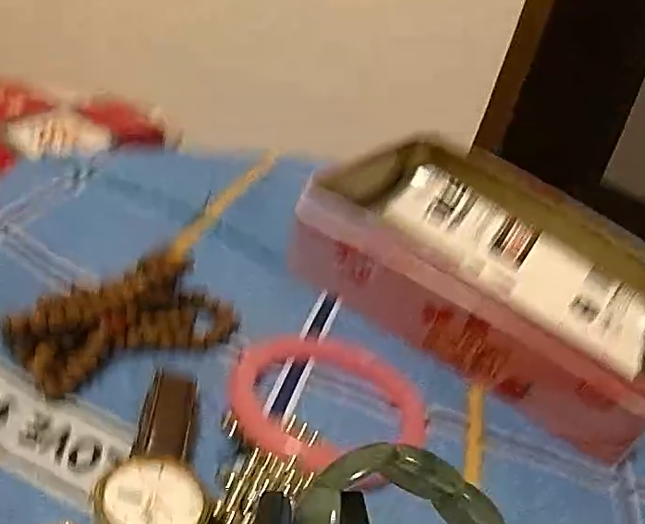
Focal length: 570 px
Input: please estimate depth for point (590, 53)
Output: 2547mm or so.
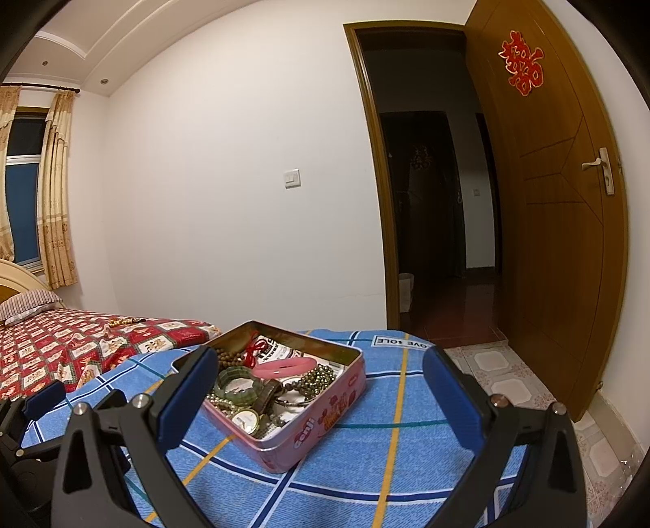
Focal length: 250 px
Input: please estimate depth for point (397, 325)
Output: 1331mm or so.
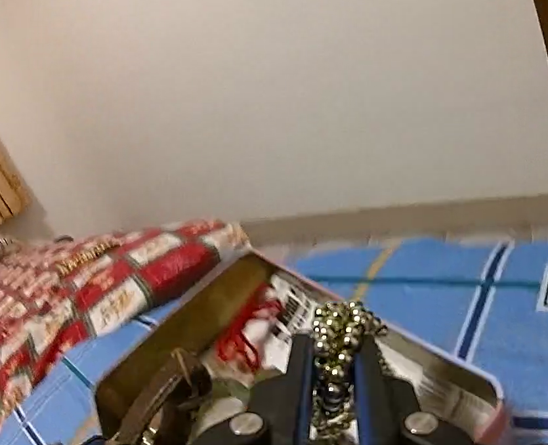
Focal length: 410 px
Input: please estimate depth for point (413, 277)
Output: 230mm or so.
